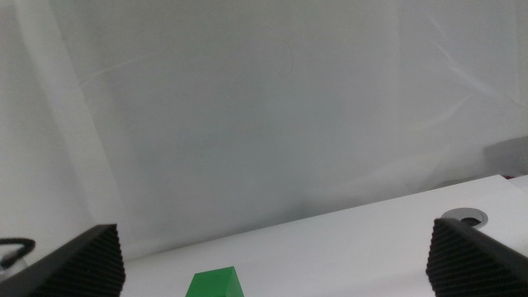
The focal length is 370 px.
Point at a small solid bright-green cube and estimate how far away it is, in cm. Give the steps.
Position in the image: (215, 283)
Edge pixels: (191, 281), (238, 281)
Size in pixels = 238 − 191 = 47 px
Physical size ≈ 5.4 cm
Depth = focal length × physical size ÷ size in pixels = 370 × 5.4 ÷ 47 = 42.5 cm
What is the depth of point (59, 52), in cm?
54.4
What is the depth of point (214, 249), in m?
0.59
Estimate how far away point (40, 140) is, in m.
0.58
